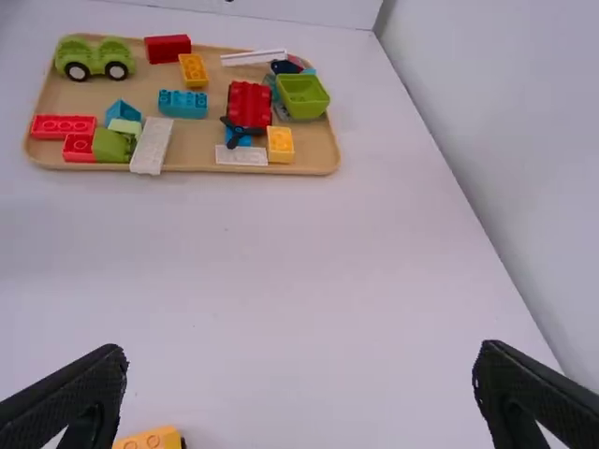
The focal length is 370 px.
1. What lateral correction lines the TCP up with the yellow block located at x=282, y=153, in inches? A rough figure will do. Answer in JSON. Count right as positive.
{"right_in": -1}
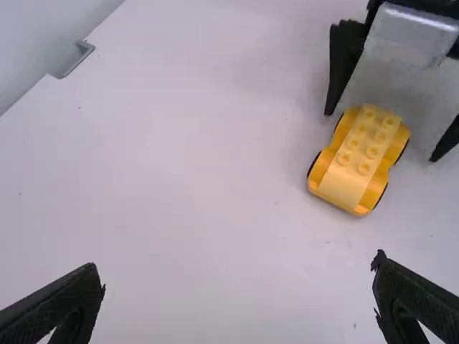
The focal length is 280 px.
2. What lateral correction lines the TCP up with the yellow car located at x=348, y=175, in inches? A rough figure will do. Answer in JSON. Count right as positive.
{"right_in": 3}
